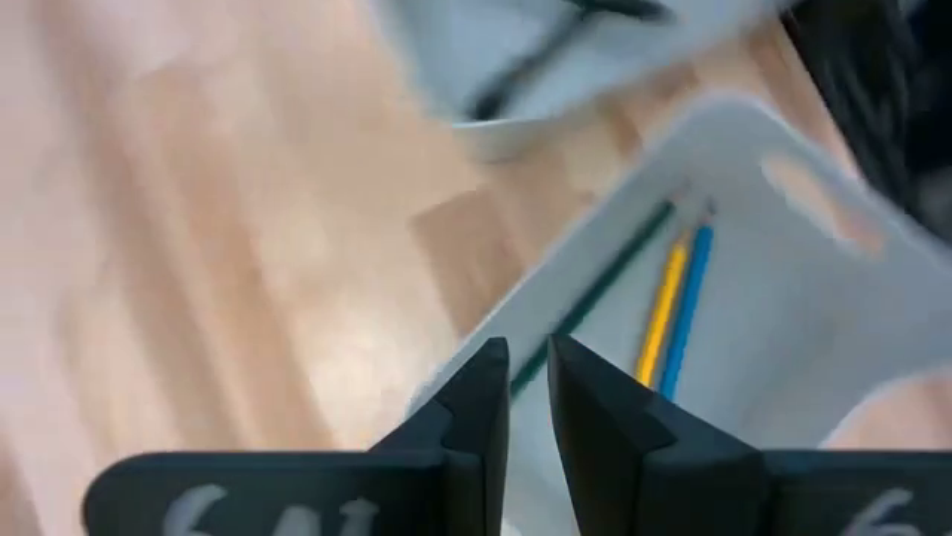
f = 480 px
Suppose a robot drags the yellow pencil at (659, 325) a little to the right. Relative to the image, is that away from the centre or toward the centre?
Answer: away from the centre
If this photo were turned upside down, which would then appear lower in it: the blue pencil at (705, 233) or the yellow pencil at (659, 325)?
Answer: the blue pencil
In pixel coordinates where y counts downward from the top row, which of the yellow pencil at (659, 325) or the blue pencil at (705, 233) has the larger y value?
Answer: the yellow pencil
